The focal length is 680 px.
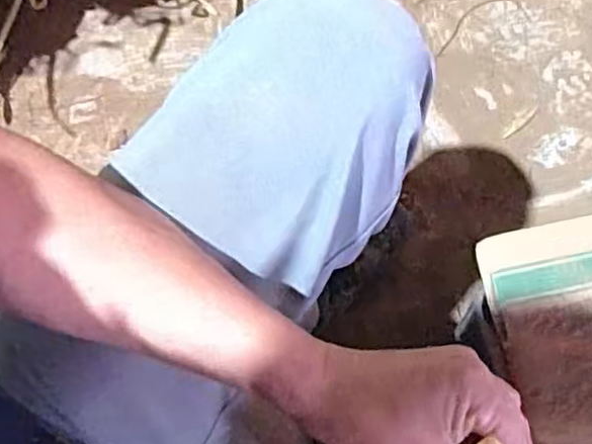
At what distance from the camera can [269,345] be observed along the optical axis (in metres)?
0.350

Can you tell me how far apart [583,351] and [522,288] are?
0.201 ft

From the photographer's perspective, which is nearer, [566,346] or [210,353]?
[210,353]

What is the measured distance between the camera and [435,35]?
0.927 meters

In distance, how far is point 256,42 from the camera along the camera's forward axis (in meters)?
0.397

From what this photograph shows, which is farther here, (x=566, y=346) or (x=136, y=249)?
(x=566, y=346)

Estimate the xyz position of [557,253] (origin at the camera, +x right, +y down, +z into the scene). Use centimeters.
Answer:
(19.7, 2.4, 48.6)

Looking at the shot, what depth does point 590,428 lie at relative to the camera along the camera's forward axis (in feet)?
1.472

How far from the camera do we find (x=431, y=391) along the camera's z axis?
0.334m

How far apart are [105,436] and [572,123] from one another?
68.9 cm

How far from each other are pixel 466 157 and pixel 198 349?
599mm

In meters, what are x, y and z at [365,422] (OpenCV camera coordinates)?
(0.036, 0.100, 0.336)

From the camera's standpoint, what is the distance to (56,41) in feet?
3.240

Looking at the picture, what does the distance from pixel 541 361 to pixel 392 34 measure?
25.5 centimetres

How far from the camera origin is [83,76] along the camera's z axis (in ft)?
3.186

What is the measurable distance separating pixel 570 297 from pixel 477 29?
55.4cm

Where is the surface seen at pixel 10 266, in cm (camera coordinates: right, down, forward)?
(-13.5, 2.1, 35.0)

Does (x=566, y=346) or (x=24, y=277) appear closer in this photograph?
(x=24, y=277)

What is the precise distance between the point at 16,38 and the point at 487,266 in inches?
29.79

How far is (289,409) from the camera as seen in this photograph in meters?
0.345

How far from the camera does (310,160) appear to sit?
1.268 feet
